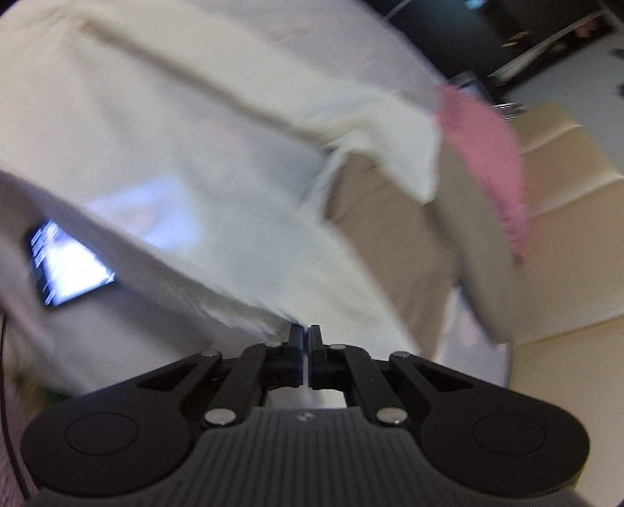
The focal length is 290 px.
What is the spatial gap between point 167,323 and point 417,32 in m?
2.591

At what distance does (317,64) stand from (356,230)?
432mm

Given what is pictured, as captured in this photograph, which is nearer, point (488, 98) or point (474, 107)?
point (474, 107)

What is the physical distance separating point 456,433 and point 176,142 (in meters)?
0.321

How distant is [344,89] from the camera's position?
0.449 meters

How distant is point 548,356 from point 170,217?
31.25 inches

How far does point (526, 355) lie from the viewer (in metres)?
0.554

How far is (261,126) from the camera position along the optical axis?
1.136 feet

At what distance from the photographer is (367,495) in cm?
3.5

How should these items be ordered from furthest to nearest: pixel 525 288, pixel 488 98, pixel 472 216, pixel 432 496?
pixel 488 98 → pixel 525 288 → pixel 472 216 → pixel 432 496

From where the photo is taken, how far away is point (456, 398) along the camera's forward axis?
0.192ft

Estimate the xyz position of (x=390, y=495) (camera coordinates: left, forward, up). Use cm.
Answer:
(-1.3, 3.4, -3.7)

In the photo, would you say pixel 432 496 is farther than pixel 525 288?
No

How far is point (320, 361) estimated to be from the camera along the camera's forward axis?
0.309 ft

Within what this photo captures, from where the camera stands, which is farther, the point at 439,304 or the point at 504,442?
the point at 439,304

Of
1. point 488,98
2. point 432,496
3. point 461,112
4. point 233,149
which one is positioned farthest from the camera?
point 488,98

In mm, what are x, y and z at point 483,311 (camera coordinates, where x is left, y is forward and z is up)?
(-342, 487, -94)

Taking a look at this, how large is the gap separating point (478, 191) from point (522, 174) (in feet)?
1.406

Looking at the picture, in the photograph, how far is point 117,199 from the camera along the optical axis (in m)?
0.216

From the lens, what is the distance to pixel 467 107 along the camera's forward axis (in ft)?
2.684

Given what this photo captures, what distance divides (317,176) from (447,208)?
0.223 metres

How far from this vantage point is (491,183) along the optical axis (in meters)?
0.662

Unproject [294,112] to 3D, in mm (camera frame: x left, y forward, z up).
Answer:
(18, 395, 223)
